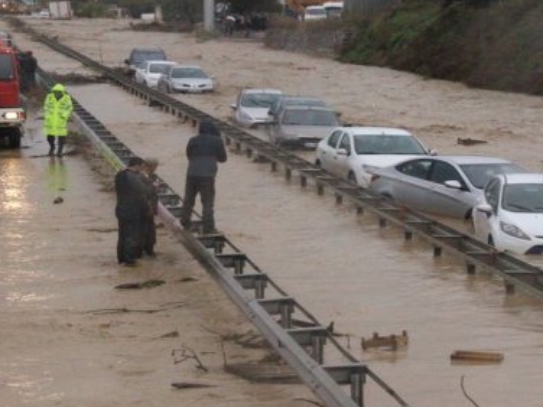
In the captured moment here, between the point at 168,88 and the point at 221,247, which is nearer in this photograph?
the point at 221,247

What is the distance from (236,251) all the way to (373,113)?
109ft

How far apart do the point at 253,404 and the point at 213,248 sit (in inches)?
262

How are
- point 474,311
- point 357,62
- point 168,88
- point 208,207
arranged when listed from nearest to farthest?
point 474,311
point 208,207
point 168,88
point 357,62

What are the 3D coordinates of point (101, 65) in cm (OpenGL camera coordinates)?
(-829, 674, -7251)

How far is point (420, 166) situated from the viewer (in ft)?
84.7

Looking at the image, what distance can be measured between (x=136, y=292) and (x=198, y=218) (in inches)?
198

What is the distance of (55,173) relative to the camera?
31669 millimetres

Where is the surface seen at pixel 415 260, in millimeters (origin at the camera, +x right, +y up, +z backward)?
(2027, -805, -20836)

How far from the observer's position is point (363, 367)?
1146 centimetres

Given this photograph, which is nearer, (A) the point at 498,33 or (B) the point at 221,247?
(B) the point at 221,247

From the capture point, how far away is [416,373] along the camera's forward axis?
1391 centimetres

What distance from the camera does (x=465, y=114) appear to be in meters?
51.4

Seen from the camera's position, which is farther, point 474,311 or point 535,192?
point 535,192

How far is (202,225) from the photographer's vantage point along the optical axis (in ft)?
66.5

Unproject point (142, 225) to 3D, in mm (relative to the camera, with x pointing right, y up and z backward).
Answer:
(-1731, -300, -19870)

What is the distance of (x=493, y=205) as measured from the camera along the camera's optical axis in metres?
21.4

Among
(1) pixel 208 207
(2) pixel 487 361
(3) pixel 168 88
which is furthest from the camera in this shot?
(3) pixel 168 88

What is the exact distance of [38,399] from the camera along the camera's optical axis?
41.9 feet

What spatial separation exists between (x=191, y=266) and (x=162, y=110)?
30.4 m

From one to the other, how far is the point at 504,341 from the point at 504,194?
20.2 feet

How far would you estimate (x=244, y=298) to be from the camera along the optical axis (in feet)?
48.3

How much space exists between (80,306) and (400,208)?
7940 millimetres
